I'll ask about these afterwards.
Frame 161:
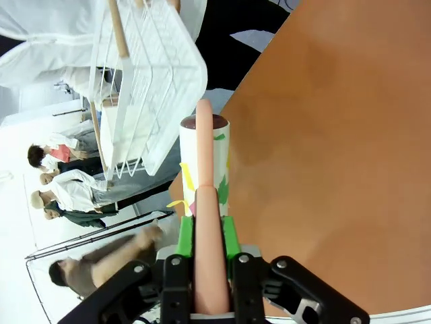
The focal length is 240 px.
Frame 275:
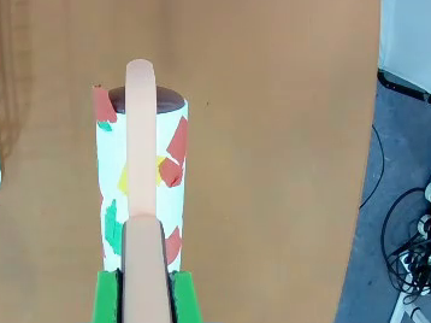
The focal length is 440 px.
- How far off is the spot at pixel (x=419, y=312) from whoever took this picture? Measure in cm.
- That's 143.2 centimeters.
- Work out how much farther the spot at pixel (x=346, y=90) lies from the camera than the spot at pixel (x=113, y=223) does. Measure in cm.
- Around 25.6 centimeters deeper.
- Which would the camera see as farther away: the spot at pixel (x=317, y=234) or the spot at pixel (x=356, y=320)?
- Probably the spot at pixel (x=356, y=320).
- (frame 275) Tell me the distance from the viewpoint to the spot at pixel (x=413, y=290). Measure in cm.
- Around 145.1 centimeters.
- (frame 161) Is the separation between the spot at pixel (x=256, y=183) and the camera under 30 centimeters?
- No.
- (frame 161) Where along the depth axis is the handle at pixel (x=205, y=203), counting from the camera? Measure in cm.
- That's 15.0 centimeters.
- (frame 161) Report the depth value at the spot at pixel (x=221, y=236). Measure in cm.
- Roughly 12.6 centimeters from the viewpoint.
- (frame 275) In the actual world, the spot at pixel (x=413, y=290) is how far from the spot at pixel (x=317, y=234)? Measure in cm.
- It comes to 119.5 centimeters.
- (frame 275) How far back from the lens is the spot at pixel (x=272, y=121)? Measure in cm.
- I'd estimate 44.6 centimeters.
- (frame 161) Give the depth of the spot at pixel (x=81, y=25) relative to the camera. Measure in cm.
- 44.8 centimeters or so.
